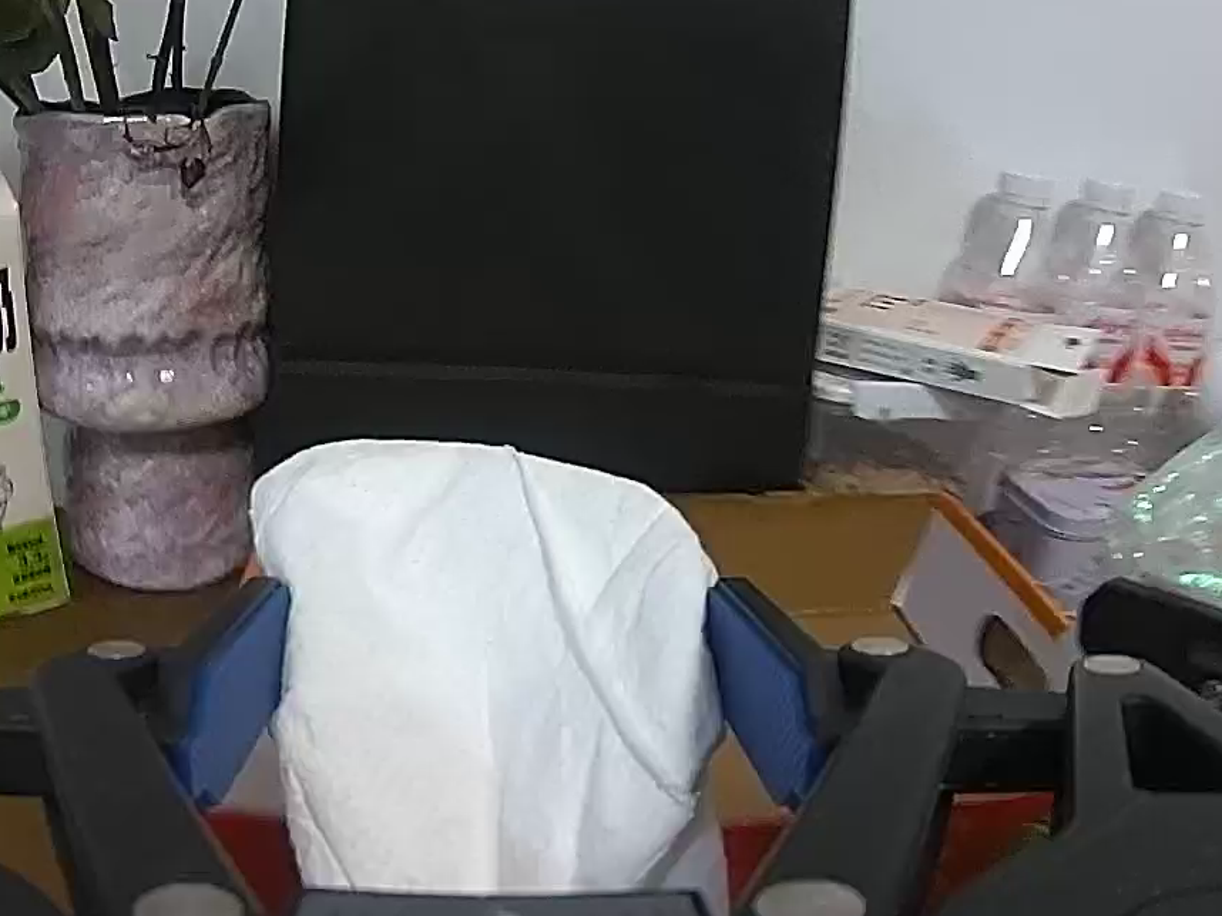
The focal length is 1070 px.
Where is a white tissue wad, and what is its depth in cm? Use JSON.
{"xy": [494, 711], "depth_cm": 12.9}
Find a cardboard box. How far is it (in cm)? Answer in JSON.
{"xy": [1009, 358], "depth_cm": 47.0}
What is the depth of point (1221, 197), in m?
0.595
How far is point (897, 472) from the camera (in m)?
0.525
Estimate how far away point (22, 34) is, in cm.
43.1
